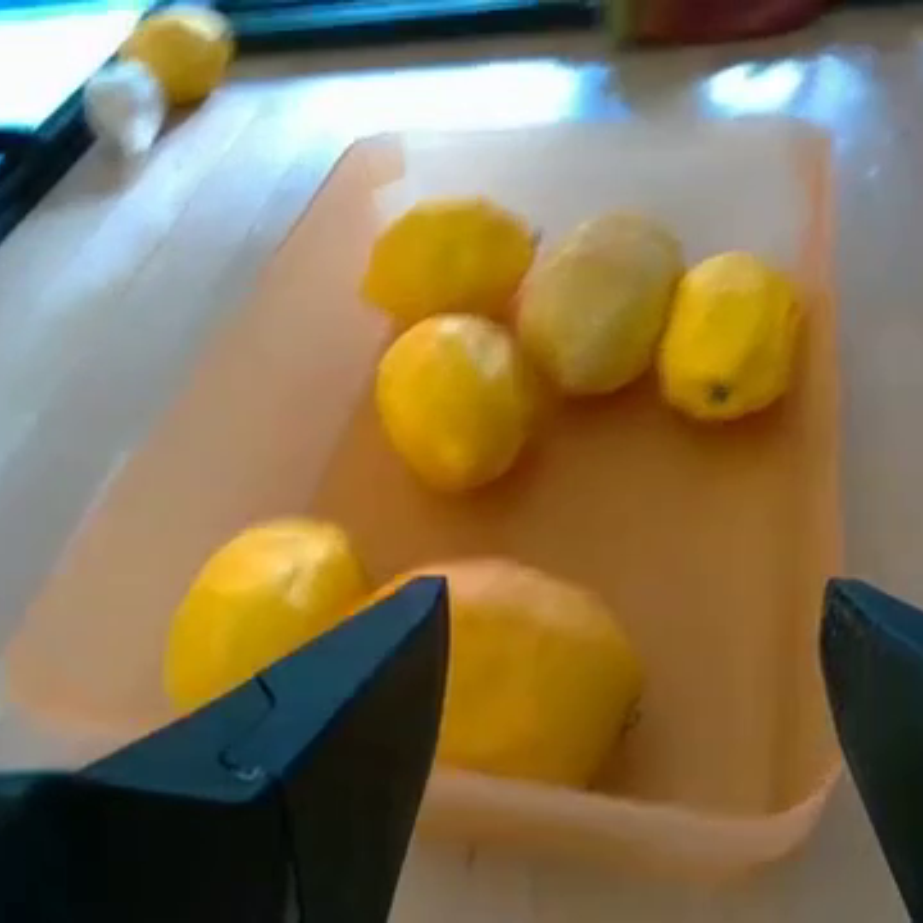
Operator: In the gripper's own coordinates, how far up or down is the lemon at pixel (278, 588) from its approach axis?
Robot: Down: 4.3 cm.
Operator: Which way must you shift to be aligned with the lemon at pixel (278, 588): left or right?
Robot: Left.
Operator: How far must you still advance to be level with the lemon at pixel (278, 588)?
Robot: Around 8.8 cm.
